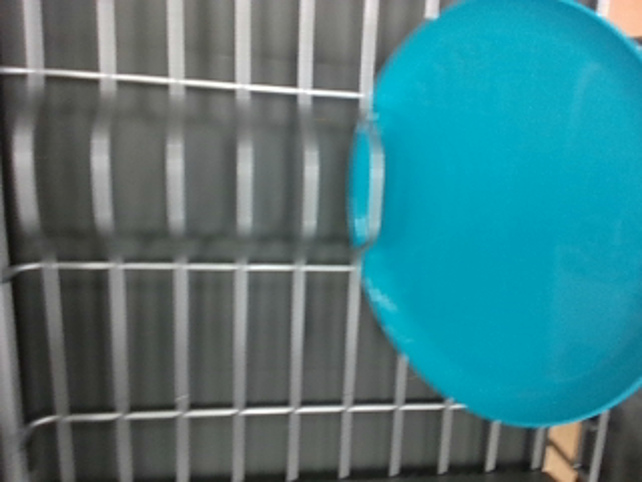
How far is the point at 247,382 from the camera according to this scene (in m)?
0.350

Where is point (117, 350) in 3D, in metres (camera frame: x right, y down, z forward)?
(-0.114, 0.059, 0.329)

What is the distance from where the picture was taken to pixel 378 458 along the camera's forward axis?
37.0cm

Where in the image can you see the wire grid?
(181, 302)

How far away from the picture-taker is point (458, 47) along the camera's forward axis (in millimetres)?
262

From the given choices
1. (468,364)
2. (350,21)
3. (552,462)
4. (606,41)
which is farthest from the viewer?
(552,462)

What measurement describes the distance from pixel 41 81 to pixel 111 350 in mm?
142

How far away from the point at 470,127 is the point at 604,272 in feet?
0.275

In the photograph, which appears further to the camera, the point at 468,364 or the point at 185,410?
the point at 185,410

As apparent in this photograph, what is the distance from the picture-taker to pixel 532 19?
0.235m

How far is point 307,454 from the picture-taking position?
0.362 m

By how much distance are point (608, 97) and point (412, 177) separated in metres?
0.100

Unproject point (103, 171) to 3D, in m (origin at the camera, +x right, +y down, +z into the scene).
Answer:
(-0.098, -0.029, 0.266)

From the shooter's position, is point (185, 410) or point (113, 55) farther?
point (185, 410)

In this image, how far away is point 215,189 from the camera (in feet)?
1.063

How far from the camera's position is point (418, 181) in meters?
0.300

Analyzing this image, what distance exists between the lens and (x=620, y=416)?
1.097 ft

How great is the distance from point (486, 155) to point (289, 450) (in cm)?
20.3
